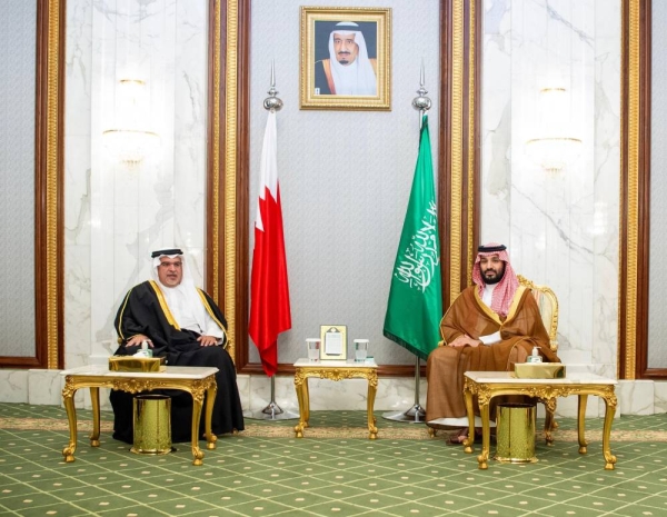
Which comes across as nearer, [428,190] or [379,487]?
[379,487]

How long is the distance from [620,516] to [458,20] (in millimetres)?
4574

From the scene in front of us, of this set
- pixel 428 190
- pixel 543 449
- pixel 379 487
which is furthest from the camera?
pixel 428 190

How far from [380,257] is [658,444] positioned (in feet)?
8.76

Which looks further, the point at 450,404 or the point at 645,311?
the point at 645,311

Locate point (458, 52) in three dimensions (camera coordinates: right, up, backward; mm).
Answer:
(1049, 1725, -7035)

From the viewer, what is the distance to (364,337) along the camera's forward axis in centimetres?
713

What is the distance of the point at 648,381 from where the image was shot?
700 cm

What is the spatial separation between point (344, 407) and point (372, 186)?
1.88 metres

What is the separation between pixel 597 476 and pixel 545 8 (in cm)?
403

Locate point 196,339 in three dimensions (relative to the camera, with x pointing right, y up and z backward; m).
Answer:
(-1.00, -0.59, -6.12)

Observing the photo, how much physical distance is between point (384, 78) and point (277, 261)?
184 centimetres

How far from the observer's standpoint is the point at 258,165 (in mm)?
7145

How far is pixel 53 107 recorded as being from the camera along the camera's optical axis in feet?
23.5

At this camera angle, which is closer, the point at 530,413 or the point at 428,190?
the point at 530,413

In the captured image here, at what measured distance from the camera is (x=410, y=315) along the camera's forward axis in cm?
655

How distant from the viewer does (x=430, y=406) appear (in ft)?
18.8

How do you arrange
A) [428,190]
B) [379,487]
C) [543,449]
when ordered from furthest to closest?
1. [428,190]
2. [543,449]
3. [379,487]

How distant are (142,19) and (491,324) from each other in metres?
3.79

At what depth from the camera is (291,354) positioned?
7.11 metres

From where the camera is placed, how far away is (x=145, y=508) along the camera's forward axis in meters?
3.79

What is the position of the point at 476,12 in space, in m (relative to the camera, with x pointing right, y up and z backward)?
(1.19, 2.05, -7.01)

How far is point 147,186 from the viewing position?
22.8 feet
